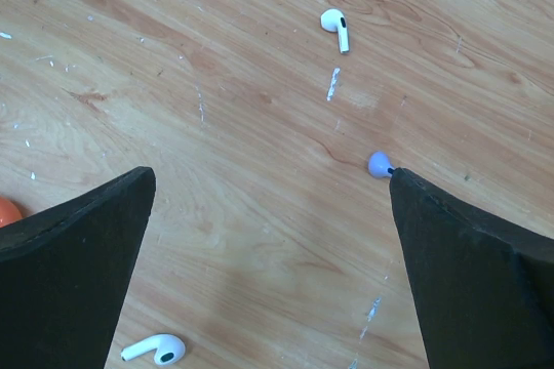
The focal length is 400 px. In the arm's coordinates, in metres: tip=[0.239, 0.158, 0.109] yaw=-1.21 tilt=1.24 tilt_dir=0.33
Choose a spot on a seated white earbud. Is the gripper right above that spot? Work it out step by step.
Seated white earbud: pixel (169, 346)
Where the gripper would land: (260, 217)
Offset right in the image: about -0.044 m
Offset up in the image: about -0.068 m
Image right, in the arm's axes = (cos(yaw), sin(yaw)) = (cos(-1.21), sin(-1.21)) = (0.353, -0.936)
Image up, in the arm's axes = (-sin(yaw), cos(yaw)) = (0.936, 0.353)
Move = offset right * image right + offset up * image up = -0.044 * (0.353, -0.936) + (-0.068) * (0.936, 0.353) = (-0.079, 0.017) m
Goal = tip + move = (0.239, 0.158) + (-0.079, 0.017) = (0.160, 0.175) m
Distance to move = sqrt((-0.079)^2 + 0.017^2) = 0.081 m
Lined up (within 0.02 m)? 0.081 >= 0.02, so no
